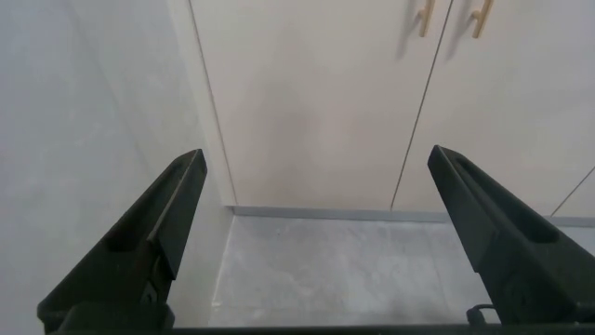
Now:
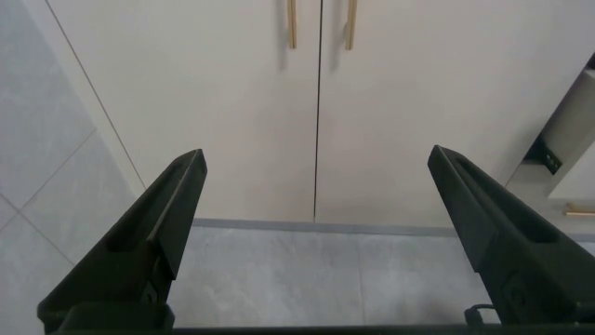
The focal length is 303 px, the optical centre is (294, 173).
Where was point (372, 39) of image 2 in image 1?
[493, 29]
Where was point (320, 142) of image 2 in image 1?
[417, 130]
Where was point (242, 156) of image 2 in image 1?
[337, 144]
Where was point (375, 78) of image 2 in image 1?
[486, 67]
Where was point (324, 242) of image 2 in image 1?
[392, 231]
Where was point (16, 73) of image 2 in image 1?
[157, 57]
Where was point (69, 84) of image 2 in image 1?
[185, 70]
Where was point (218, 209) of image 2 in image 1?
[299, 198]
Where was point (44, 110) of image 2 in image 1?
[171, 94]
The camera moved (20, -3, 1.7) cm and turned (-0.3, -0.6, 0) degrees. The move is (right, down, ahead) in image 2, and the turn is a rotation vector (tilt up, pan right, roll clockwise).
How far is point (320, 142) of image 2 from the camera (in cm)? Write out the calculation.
Match in image 1: (417, 130)
Lens distortion: small
Without the rotation = (417, 130) rotated by (0.3, 0.6, 0) degrees = (421, 128)
Shift in x = 421 - 320 = 101 px
Pixels from centre = 421 - 294 = 127 px
Depth = (focal length * move right - pixels from centre * move ahead) / shift = (303 * 20 - 127 * 1.7) / 101 = (6060 - 215.9) / 101 = 5844.1 / 101 = 57.9 cm
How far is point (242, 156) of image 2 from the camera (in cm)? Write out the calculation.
Match in image 1: (337, 144)
Lens distortion: small
Without the rotation = (337, 144) rotated by (0.3, 0.6, 0) degrees = (340, 142)
Shift in x = 340 - 242 = 98 px
Pixels from centre = 340 - 294 = 46 px
Depth = (focal length * move right - pixels from centre * move ahead) / shift = (303 * 20 - 46 * 1.7) / 98 = (6060 - 78.2) / 98 = 5981.8 / 98 = 61.0 cm
